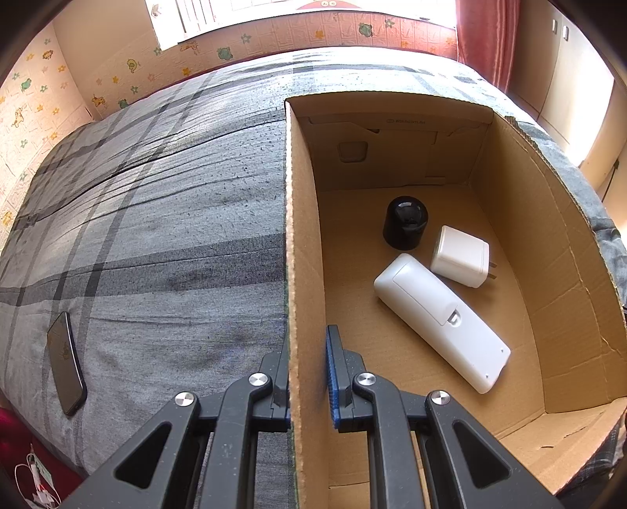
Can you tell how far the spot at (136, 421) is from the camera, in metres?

0.150 m

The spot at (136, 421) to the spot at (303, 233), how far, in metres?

0.231 m

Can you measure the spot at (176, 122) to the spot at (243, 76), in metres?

0.257 m

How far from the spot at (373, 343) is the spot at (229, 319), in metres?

0.122 m

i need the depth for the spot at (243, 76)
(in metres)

0.514 m

